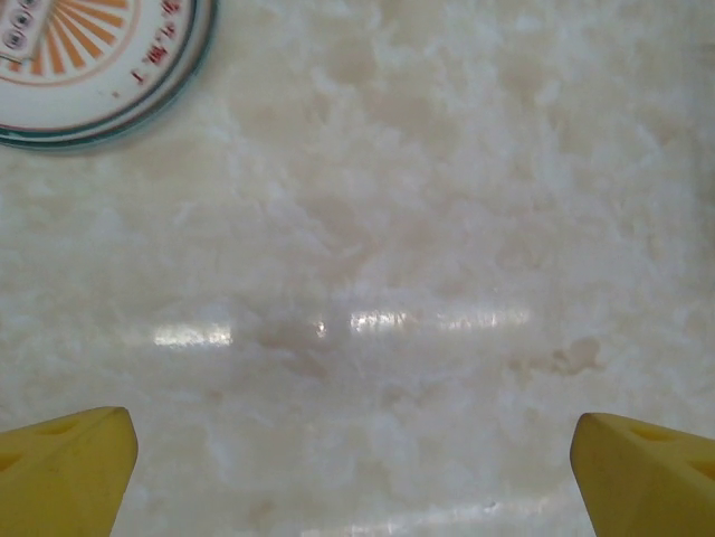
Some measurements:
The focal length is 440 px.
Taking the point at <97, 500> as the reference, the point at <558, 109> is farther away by 255 millimetres.
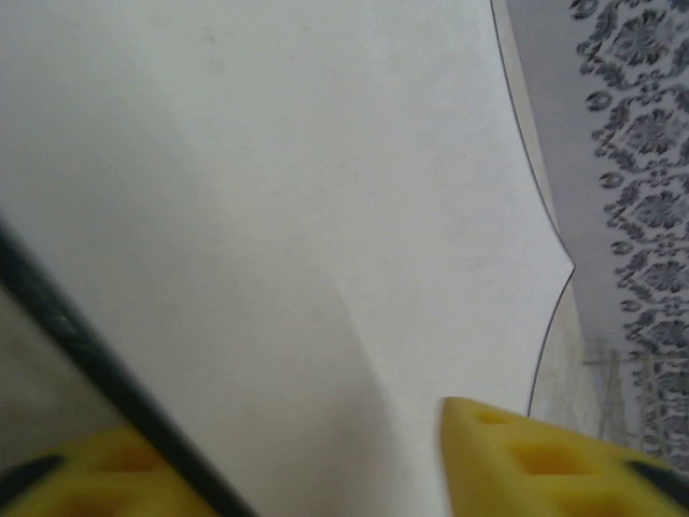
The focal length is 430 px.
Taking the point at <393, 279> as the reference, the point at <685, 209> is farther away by 122 millimetres.
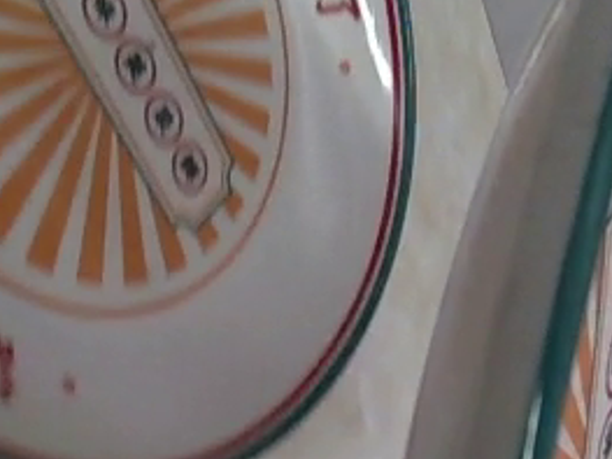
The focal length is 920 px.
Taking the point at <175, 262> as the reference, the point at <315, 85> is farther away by 48 millimetres.
